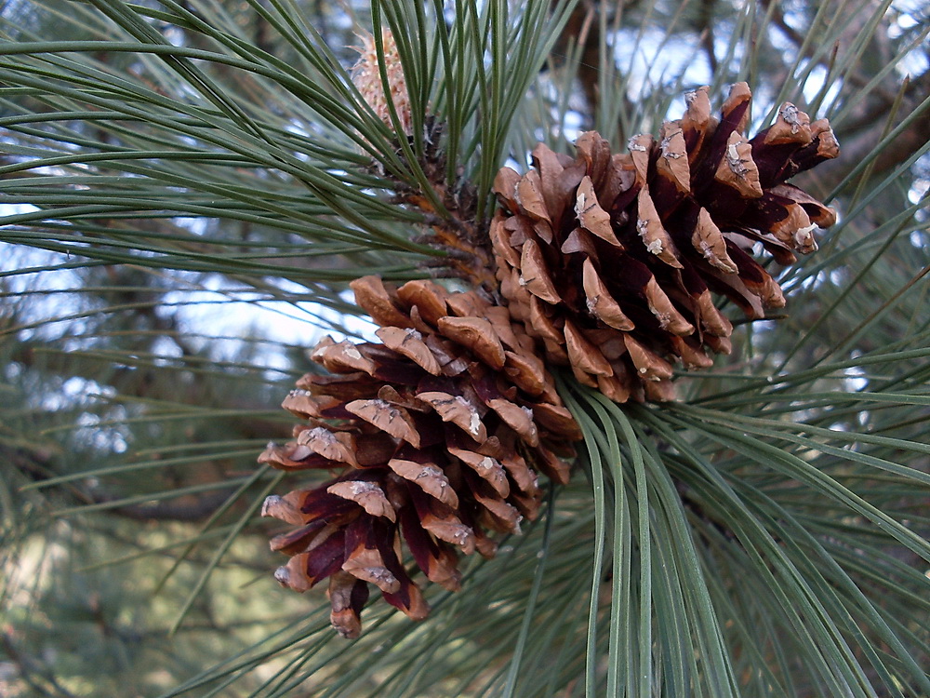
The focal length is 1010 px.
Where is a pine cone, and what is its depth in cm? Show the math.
Location: (416, 447)
Edge pixels: (332, 620), (502, 307)
Size in pixels = sqrt((502 - 332)^2 + (620 - 307)^2) = 356 px
True size: about 8.0 cm
Distance from the camera = focal length * true size / size in pixels = 1010 * 8.0 / 356 = 22.7 cm
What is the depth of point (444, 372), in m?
0.223
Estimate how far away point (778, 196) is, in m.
0.216
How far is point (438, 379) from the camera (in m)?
0.224
